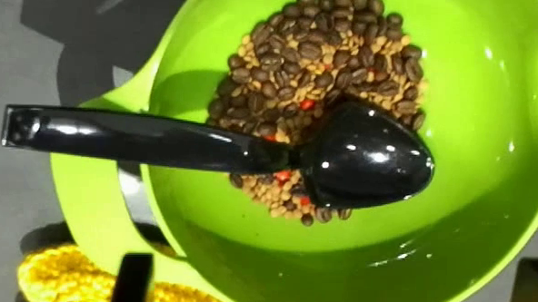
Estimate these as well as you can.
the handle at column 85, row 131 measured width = 20 mm
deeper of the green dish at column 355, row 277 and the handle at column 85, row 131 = The green dish
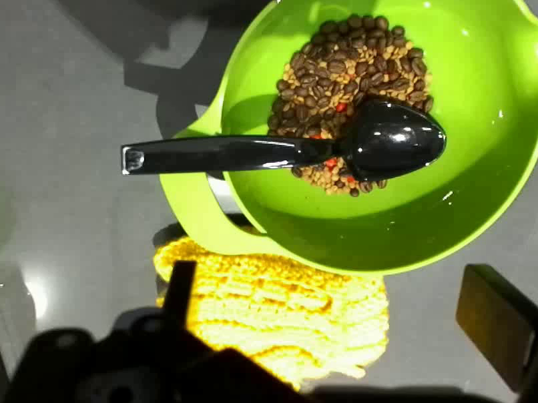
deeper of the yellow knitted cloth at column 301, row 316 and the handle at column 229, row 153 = The yellow knitted cloth
